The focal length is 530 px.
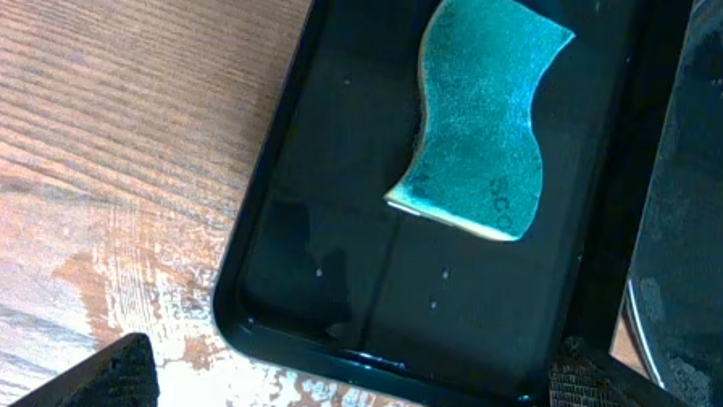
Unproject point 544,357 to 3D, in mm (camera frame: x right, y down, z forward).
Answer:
(98, 82, 284)

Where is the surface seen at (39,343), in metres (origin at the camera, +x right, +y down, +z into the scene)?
(-0.153, 0.066, 0.247)

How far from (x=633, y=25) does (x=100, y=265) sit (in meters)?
0.316

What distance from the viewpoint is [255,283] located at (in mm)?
261

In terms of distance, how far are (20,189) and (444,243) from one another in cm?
21.1

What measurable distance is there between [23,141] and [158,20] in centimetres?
8.8

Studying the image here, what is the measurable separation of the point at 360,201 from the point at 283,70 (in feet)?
0.260

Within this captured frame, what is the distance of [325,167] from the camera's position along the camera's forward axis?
0.269 metres

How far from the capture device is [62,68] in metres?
0.252

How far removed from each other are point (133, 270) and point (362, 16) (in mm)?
174

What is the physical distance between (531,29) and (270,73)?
135 mm

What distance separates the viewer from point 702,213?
30.4cm

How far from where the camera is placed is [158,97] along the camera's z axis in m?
0.260

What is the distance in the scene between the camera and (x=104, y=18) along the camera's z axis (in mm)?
256

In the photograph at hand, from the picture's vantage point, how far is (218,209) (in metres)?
0.263

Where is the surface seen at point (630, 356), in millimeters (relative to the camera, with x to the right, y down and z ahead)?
(150, 85, 298)

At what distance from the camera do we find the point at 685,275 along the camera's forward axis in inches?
11.85

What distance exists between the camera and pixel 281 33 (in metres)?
0.271
